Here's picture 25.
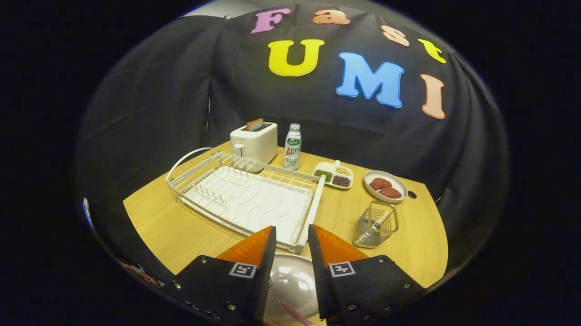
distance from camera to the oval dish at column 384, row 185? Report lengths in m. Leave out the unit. 0.496
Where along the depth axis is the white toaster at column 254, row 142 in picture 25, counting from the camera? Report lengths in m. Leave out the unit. 0.460
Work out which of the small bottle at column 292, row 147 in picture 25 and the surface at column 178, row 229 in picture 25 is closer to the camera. surface at column 178, row 229 in picture 25
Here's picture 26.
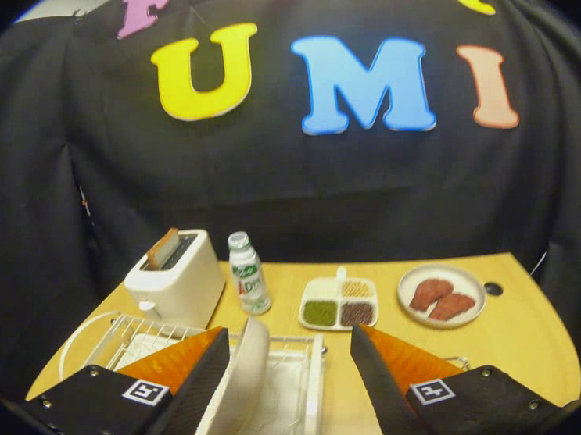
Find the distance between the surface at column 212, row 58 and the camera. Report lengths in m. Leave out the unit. 0.505
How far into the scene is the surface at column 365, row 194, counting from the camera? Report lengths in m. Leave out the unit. 0.620
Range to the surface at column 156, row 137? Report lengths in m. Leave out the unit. 0.602
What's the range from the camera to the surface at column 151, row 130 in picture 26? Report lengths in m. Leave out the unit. 0.595
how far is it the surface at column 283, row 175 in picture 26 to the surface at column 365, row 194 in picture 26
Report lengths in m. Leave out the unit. 0.211
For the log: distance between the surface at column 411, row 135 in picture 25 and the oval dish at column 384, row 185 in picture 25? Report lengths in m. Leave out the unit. 0.380
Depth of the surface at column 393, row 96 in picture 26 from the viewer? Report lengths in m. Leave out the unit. 0.511
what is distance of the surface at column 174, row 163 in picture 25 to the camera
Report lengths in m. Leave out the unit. 0.712
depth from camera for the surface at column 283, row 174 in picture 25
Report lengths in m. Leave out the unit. 0.529
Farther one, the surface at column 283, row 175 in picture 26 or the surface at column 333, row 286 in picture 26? surface at column 283, row 175 in picture 26
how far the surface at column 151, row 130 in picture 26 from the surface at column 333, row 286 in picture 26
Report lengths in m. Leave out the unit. 0.658
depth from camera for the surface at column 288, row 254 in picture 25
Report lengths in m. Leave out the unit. 0.245
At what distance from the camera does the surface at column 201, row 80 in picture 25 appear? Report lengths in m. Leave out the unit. 0.609
